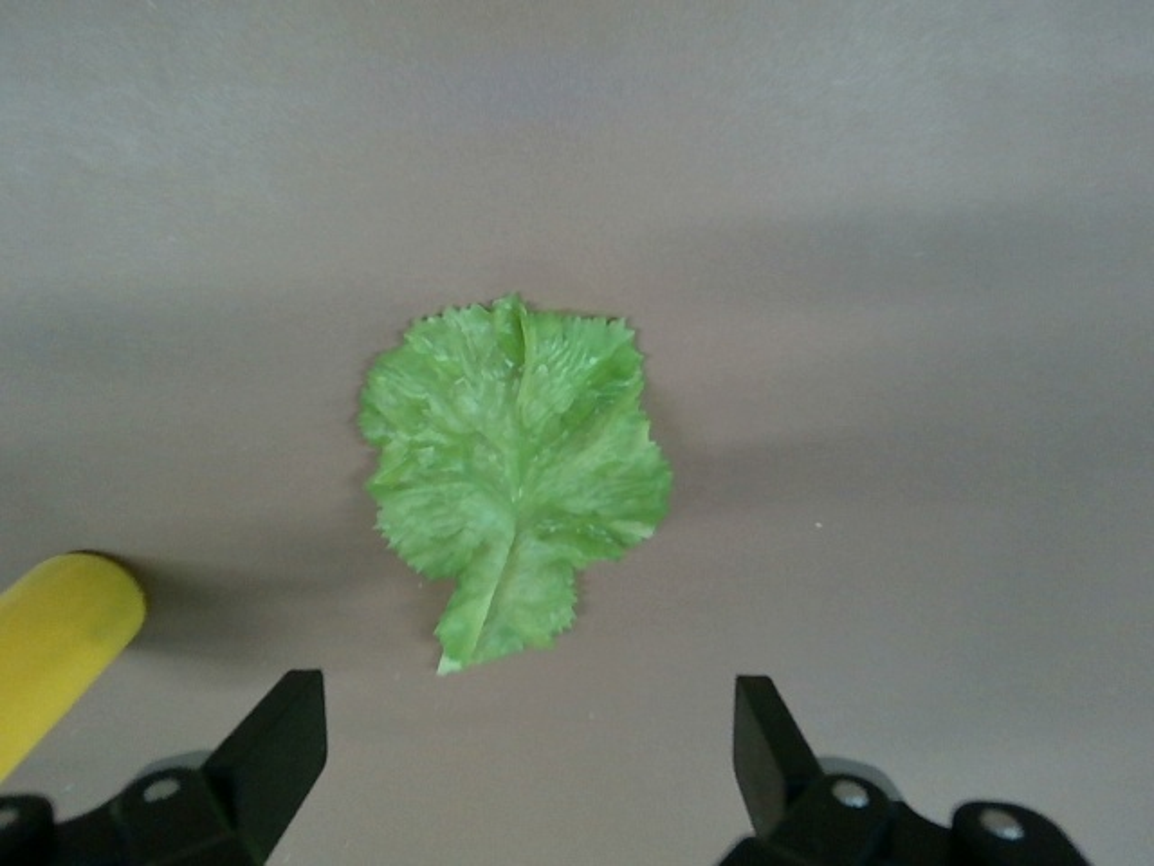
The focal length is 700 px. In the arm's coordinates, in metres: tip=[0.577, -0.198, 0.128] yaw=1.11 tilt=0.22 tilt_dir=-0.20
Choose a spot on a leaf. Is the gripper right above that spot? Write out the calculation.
Leaf: pixel (523, 473)
Where the gripper would land: (533, 491)
Gap right in the image ~ -0.004 m
Gap up in the image ~ 0.007 m
Image right, in the arm's axes = (cos(yaw), sin(yaw)) = (cos(1.11), sin(1.11)) = (0.445, 0.896)
Image up, in the arm's axes = (-sin(yaw), cos(yaw)) = (-0.896, 0.445)
Move = gap right * image right + gap up * image up = -0.004 * (0.445, 0.896) + 0.007 * (-0.896, 0.445) = (-0.008, 0.000) m
Goal = tip + move = (0.577, -0.198) + (-0.008, 0.000) = (0.569, -0.198) m
Length of the move = sqrt((-0.008)**2 + 0.000**2) = 0.008 m
Lined up (within 0.02 m)? 0.008 < 0.02, so yes
